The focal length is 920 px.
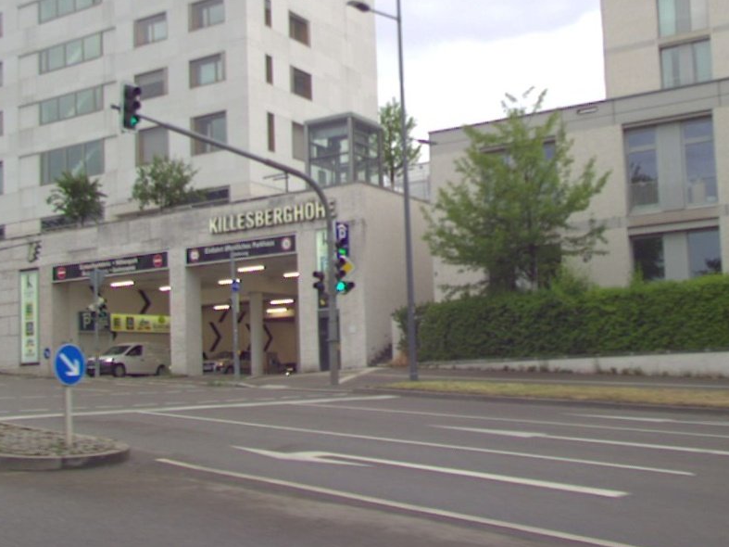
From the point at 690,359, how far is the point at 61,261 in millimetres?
31688

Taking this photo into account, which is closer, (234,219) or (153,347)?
(234,219)

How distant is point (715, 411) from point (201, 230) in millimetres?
28437

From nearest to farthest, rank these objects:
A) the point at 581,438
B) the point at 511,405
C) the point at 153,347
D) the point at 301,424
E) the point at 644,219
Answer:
the point at 581,438 < the point at 301,424 < the point at 511,405 < the point at 644,219 < the point at 153,347

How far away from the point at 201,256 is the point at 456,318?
15.4 meters

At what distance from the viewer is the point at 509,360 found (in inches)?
1030

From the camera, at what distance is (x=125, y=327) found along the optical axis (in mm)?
48744

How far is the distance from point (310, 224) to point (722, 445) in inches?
1084

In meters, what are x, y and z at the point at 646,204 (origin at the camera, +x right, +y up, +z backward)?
(9.31, 2.21, -30.24)

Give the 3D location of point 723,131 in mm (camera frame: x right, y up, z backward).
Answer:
(11373, 4361, -28941)

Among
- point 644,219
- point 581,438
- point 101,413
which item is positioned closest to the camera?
point 581,438

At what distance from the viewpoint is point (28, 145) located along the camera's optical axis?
2121 inches

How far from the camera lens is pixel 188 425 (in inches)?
528

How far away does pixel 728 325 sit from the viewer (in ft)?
71.9

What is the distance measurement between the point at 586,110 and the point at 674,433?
2139 centimetres

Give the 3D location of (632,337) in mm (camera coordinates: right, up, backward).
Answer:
(6946, -1614, -23664)

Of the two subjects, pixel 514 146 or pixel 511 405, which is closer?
pixel 511 405

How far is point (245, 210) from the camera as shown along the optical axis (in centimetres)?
3887

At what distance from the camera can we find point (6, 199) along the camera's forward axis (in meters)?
54.5

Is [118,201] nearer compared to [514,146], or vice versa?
[514,146]

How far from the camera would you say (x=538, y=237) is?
26.6 metres

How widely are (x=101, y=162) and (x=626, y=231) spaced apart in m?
30.8

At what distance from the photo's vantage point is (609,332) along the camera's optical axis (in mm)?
24173
